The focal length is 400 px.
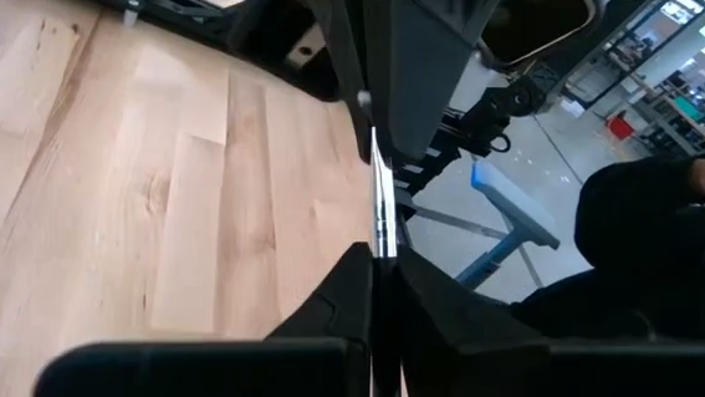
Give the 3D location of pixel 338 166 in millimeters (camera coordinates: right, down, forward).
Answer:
(-17, -38, 479)

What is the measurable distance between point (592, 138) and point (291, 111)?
5.191 meters

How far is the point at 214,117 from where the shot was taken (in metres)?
0.412

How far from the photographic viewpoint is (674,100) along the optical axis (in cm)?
414.9

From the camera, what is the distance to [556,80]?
2.011ft

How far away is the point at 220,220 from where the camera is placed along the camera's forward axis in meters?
0.335

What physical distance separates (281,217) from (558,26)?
0.276 meters

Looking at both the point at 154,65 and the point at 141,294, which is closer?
the point at 141,294

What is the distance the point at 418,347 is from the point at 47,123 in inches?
13.63

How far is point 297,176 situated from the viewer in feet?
1.400

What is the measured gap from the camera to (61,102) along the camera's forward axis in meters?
0.321

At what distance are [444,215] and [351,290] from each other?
2.042 meters

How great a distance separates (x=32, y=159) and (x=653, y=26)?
5.336 metres

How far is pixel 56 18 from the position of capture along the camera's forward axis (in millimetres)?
377

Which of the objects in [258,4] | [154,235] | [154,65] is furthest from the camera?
[154,65]

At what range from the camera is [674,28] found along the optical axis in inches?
158.44

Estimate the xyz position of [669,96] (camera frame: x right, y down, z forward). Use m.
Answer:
(3.272, -1.053, 4.168)

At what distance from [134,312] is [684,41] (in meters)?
5.366

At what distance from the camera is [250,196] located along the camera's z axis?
1.218ft

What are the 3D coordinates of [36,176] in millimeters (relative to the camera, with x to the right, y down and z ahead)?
(-220, -16, 273)

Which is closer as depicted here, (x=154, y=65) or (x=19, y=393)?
(x=19, y=393)

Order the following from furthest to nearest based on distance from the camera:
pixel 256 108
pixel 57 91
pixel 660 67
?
pixel 660 67 → pixel 256 108 → pixel 57 91
